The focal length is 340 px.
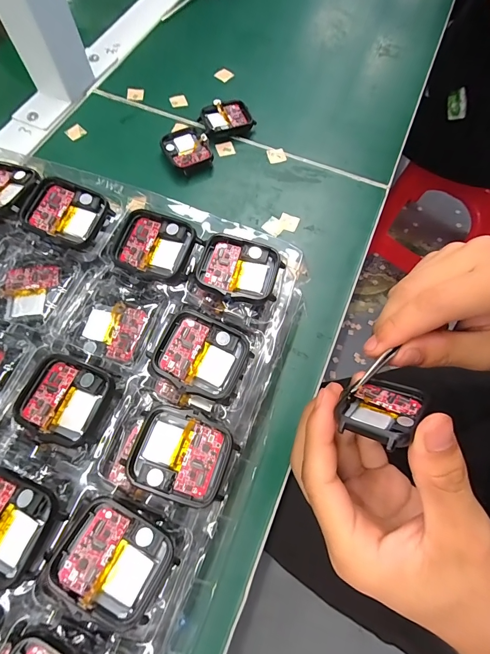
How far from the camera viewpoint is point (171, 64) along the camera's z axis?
0.347 metres

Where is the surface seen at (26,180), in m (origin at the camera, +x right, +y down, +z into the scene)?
(-0.136, -0.091, 0.214)

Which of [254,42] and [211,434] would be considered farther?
[254,42]

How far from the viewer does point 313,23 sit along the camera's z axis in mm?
381

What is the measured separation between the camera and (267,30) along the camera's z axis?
14.39 inches

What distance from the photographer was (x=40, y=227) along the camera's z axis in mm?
200

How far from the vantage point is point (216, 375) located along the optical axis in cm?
17.5

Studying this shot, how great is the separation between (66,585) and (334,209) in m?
0.291

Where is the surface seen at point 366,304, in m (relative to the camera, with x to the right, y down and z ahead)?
(0.377, -0.068, 1.064)

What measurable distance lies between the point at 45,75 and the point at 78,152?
0.078 m

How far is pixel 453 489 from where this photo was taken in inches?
5.79

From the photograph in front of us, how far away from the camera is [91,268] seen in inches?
7.88

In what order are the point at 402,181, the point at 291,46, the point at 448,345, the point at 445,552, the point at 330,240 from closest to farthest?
the point at 445,552 → the point at 448,345 → the point at 330,240 → the point at 291,46 → the point at 402,181

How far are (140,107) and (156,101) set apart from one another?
0.053 ft

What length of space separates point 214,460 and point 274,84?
1.224 ft

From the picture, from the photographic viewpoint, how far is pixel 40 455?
0.166 metres

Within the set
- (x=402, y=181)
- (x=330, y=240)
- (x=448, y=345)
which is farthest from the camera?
(x=402, y=181)

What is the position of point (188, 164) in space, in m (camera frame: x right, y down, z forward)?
(-0.048, -0.138, 0.291)

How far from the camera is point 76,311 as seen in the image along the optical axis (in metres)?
0.193

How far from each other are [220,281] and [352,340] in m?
0.878

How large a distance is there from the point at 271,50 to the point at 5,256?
34.1cm

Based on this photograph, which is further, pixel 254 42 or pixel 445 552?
pixel 254 42
